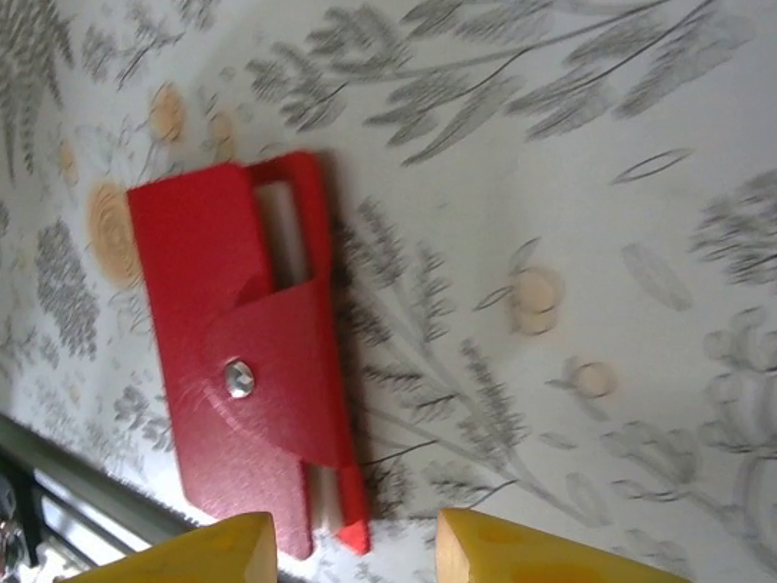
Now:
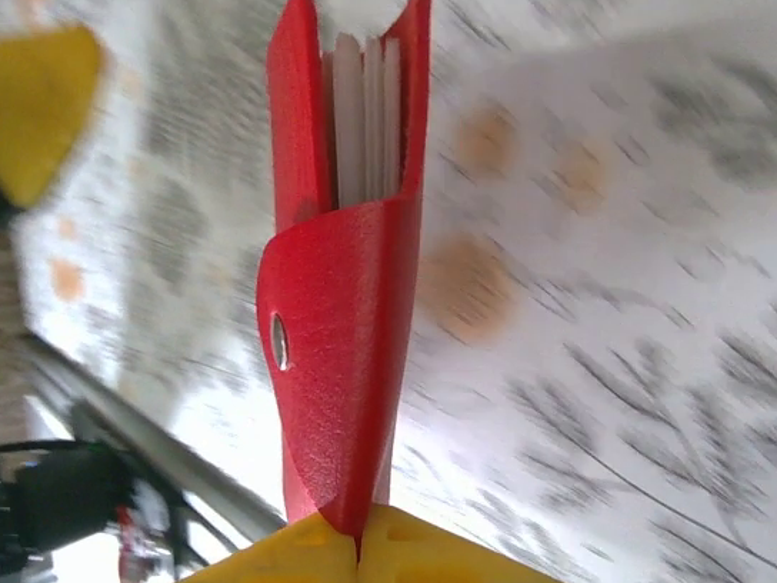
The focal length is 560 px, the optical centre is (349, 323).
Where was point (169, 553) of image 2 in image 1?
[21, 532]
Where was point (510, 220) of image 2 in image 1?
hidden
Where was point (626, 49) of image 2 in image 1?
[231, 34]
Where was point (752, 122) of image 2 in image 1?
[299, 83]
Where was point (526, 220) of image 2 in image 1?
hidden
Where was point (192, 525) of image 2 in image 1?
[46, 505]
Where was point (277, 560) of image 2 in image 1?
on the gripper
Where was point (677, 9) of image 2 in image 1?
[250, 3]
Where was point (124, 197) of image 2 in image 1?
out of view
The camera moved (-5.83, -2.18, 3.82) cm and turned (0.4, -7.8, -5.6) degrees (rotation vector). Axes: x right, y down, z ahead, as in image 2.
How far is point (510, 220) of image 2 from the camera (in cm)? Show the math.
Match in image 1: hidden, so can't triangulate
Depth ≈ 13.5 cm
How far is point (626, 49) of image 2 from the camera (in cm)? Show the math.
Match in image 1: (231, 34)
Lens distortion: small
Corrected for the turn = (231, 34) rotated by (-0.4, 7.8, 5.6) degrees = (337, 37)
Shift in x = 337 − 626 = -289 px
Pixels from centre = 337 − 349 = -12 px
Depth = (focal length × move right − pixels from centre × move ahead) ÷ shift = (560 × (-5.83) − (-12) × 3.82) ÷ (-289) = (-3264.8 − (-45.84)) ÷ (-289) = -3218.96 ÷ (-289) = 11.1 cm
